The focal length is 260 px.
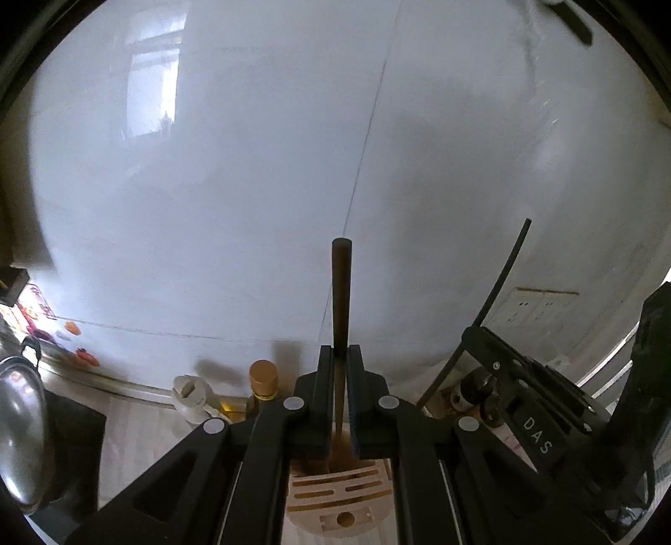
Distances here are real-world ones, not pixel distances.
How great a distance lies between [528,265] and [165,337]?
482 mm

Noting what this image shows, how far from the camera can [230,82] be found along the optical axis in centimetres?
12.4

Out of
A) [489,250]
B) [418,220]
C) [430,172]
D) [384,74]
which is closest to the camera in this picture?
[384,74]

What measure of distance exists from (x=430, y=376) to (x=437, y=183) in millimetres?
316

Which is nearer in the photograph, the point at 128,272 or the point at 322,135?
the point at 322,135

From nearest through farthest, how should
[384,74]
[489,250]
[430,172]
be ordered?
[384,74] → [430,172] → [489,250]

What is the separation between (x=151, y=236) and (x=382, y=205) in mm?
200

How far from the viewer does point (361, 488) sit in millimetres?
198

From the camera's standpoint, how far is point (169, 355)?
11.46 inches

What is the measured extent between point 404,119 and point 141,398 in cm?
58.7

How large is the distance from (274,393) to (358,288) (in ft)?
0.494

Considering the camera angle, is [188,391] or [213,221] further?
[188,391]

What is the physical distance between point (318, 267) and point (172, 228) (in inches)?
5.32

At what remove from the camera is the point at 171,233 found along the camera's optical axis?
7.31 inches

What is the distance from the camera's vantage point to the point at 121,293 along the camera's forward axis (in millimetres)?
214

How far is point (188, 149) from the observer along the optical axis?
14.7cm

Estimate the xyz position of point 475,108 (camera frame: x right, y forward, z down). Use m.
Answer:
(0.109, 0.151, -0.131)

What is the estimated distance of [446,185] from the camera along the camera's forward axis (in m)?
0.194

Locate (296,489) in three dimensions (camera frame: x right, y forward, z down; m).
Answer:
(-0.040, 0.187, 0.213)

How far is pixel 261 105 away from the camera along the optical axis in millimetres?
139

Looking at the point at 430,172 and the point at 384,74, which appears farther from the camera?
the point at 430,172

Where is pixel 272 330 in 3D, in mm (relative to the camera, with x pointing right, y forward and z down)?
(-71, 279, 65)

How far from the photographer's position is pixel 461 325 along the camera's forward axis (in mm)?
328
